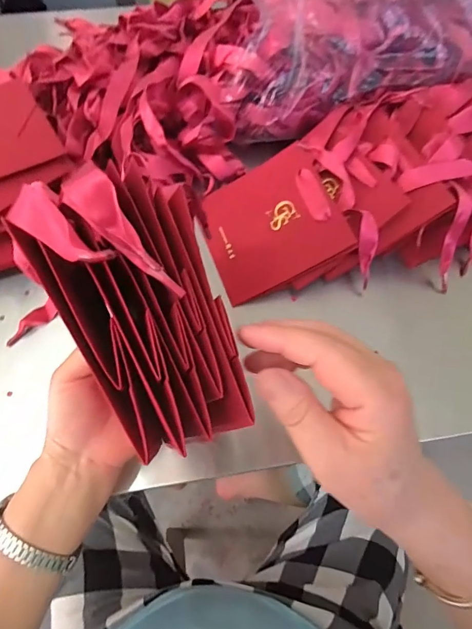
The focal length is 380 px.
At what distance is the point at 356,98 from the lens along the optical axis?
0.440m

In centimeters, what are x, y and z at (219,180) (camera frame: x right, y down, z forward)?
(-1.9, -15.9, 45.2)

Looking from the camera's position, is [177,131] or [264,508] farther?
[264,508]

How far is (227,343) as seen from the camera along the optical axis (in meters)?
0.197

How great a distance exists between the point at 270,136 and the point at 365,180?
0.135 metres

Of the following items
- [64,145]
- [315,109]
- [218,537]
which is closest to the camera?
[64,145]

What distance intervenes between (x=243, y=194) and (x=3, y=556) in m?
0.383

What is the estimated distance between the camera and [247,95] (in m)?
0.417

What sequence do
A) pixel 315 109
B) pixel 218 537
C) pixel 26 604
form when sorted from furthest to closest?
pixel 218 537 → pixel 315 109 → pixel 26 604

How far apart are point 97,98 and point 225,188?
0.174 m

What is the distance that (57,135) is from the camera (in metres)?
0.399

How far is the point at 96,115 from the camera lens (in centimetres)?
42.3

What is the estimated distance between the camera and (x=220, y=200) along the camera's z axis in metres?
0.437

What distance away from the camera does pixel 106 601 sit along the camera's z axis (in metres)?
0.434

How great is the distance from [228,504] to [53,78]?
3.309 ft

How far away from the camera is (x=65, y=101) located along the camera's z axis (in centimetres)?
45.2

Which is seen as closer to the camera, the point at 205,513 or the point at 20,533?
the point at 20,533

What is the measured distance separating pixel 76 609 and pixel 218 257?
423mm

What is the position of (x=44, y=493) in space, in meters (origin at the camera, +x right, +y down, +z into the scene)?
(-0.135, 0.126, 0.268)

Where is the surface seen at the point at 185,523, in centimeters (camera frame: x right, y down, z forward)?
(-13.4, 55.8, 101.4)

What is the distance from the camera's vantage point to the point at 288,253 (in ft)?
1.286

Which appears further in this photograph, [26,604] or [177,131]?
[177,131]

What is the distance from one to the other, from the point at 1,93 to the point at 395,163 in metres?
0.421
